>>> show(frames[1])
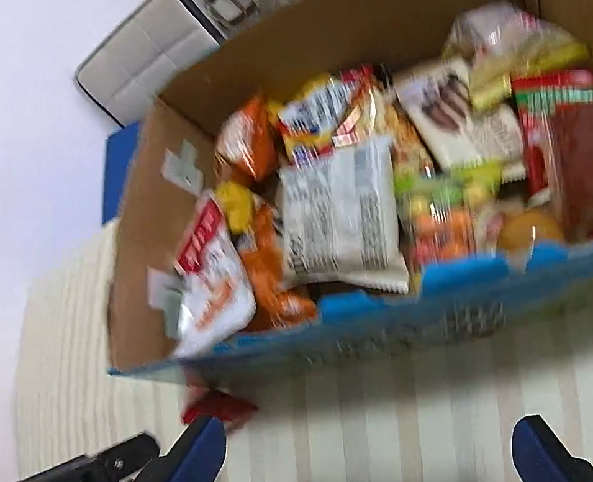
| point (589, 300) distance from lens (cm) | 16 |
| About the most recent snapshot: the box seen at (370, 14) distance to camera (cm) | 27 |
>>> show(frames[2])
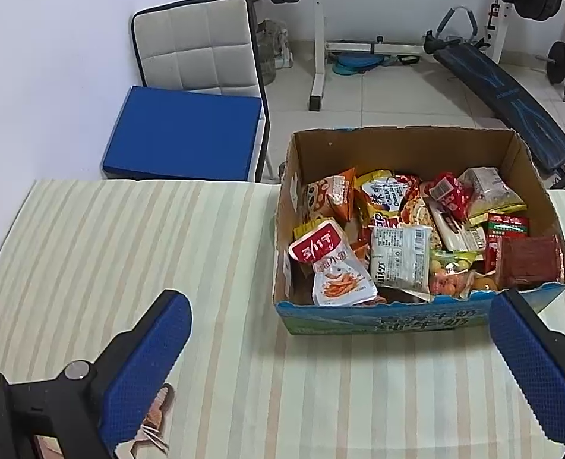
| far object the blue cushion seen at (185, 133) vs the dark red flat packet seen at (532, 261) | blue cushion |
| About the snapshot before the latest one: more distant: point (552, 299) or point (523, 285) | point (552, 299) |
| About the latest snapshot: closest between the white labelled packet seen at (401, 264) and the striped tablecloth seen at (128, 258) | white labelled packet |
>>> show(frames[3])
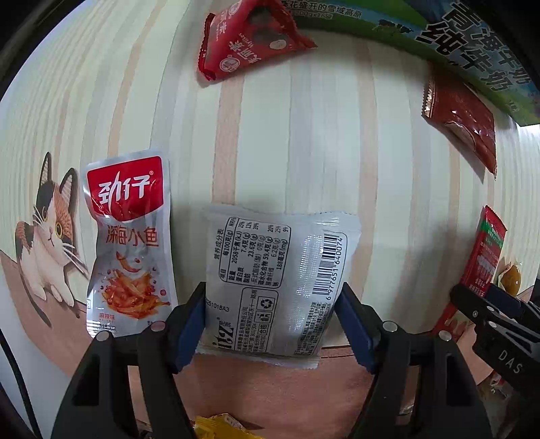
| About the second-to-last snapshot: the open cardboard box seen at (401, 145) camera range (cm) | 50 |
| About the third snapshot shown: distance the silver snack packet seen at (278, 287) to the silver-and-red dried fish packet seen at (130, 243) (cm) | 9 |
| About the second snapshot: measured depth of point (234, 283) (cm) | 52 |
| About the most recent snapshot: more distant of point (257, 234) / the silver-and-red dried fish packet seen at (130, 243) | silver-and-red dried fish packet seen at (130, 243) |
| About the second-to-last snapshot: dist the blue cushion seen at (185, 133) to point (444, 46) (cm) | 155 |
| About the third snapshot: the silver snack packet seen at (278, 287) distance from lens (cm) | 9 |
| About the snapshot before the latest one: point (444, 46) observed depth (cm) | 170 |
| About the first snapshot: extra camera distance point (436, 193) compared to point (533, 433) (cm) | 14 |
